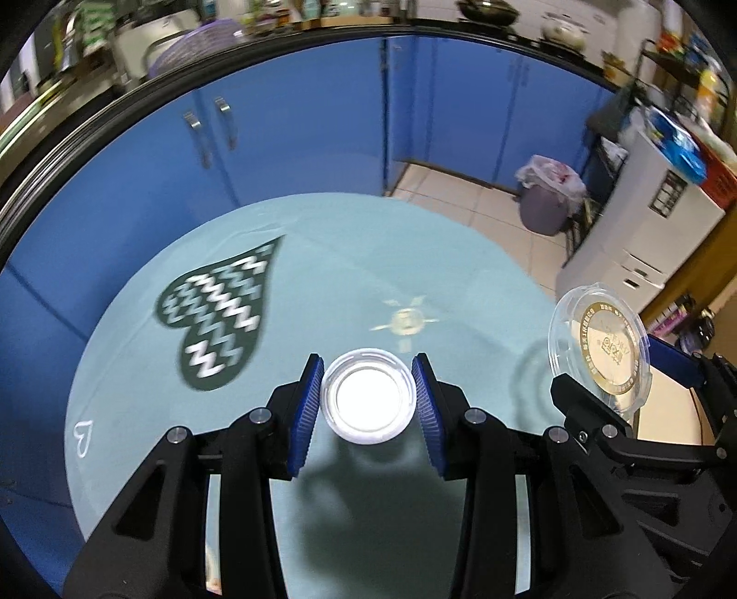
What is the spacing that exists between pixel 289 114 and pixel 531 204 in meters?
1.07

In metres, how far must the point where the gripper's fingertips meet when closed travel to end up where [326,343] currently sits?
0.09

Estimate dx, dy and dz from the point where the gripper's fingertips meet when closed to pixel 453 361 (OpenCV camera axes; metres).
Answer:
(0.064, 0.015, 0.073)

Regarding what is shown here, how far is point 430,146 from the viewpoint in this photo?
1.31 metres

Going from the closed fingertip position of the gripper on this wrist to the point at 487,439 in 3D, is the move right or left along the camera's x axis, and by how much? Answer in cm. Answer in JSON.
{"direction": "right", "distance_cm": 3.3}

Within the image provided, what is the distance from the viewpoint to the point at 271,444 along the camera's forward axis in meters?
0.07

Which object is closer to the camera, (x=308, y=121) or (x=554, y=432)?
(x=554, y=432)

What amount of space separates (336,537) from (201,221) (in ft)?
1.64

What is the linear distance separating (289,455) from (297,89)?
66.8cm

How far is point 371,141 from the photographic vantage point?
931 mm

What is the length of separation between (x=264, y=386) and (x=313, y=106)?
64.6cm

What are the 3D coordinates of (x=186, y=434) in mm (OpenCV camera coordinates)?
(-52, 40, 61)

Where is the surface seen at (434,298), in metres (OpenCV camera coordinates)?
(0.056, 0.002, 0.236)

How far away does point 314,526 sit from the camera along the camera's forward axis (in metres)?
0.14

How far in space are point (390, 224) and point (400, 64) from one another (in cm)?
97.1

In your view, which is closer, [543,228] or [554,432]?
[554,432]

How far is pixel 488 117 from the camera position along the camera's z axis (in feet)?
3.39

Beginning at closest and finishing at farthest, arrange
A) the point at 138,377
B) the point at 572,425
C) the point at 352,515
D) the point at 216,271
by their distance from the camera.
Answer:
the point at 572,425
the point at 352,515
the point at 138,377
the point at 216,271

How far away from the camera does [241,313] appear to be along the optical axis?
0.24 meters

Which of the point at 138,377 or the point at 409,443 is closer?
the point at 409,443

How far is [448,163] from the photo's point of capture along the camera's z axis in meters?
1.35

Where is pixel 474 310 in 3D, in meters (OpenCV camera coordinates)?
(0.089, 0.013, 0.227)

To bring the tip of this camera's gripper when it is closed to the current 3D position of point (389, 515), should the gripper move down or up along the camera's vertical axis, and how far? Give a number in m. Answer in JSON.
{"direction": "down", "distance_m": 0.107}

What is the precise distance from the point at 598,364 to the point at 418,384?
0.11 m

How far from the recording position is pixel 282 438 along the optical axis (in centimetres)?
7.1

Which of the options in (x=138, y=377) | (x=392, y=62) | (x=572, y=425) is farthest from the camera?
(x=392, y=62)

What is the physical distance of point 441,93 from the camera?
3.410ft
